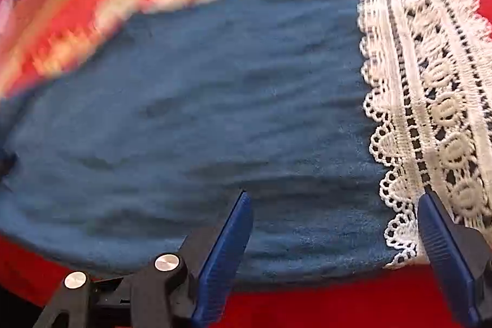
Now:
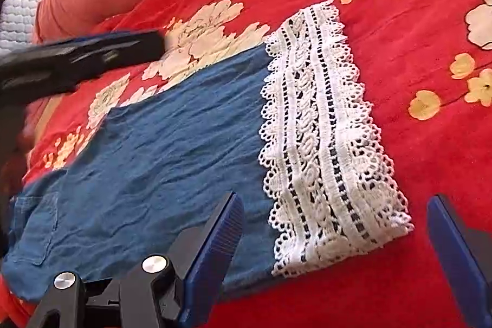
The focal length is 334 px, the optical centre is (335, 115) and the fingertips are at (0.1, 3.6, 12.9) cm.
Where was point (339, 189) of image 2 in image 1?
out of view
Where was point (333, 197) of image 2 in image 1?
out of view
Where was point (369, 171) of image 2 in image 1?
out of view
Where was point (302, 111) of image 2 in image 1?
[427, 59]
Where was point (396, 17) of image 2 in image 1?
out of view
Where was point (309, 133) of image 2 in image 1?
[448, 91]
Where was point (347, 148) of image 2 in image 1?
out of view
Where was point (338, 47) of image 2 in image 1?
out of view
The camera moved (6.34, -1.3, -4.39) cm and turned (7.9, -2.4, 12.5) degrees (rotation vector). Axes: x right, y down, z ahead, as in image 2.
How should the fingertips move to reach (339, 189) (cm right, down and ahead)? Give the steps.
In image 1: out of view, so can't triangulate
Estimated depth ≈ 14.2 cm
Right of the camera = (x - centre x) × depth / focal length = (339 - 335) × 14.2 / 334 = 0.2 cm
Down from the camera = (y - centre y) × depth / focal length = (189 - 115) × 14.2 / 334 = 3.1 cm
Offset = (right, down, depth) - fingertips = (0.2, 3.1, 14.2) - (0.1, 3.6, 12.9) = (0.1, -0.5, 1.3) cm
Between the fingers? maybe
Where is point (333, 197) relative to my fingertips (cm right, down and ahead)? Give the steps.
In image 1: out of view, so can't triangulate
Estimated depth ≈ 14.1 cm
Right of the camera = (x - centre x) × depth / focal length = (333 - 335) × 14.1 / 334 = -0.1 cm
Down from the camera = (y - centre y) × depth / focal length = (197 - 115) × 14.1 / 334 = 3.5 cm
Offset = (right, down, depth) - fingertips = (-0.1, 3.5, 14.1) - (0.1, 3.6, 12.9) = (-0.2, -0.1, 1.2) cm
Between the fingers? maybe
